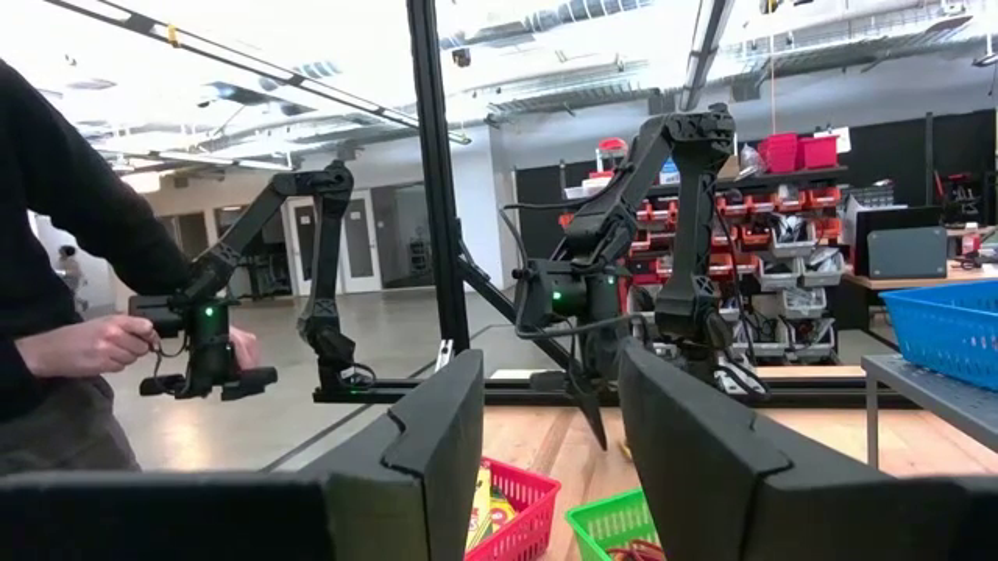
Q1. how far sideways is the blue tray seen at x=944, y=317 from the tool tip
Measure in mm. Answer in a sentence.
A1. Lining my fingers up with the blue tray seen at x=944, y=317 takes a sideways move of 311 millimetres to the right.

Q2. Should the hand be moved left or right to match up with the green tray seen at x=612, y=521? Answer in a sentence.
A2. Horizontally, the green tray seen at x=612, y=521 is offset from the gripper to the right.

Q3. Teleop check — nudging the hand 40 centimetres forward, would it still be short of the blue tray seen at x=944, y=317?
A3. no

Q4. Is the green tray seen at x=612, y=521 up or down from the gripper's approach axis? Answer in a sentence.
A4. For pointing at the green tray seen at x=612, y=521, the required vertical shift in the gripper's frame is down.

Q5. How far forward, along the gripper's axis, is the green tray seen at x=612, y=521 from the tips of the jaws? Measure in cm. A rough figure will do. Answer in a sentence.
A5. Moving straight along its axis, the tool tip reaches the level of the green tray seen at x=612, y=521 after 21 centimetres.

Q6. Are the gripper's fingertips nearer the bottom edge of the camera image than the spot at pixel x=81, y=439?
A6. No.

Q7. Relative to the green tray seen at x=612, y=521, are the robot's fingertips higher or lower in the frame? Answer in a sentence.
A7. In the frame, the robot's fingertips appear higher than the green tray seen at x=612, y=521.

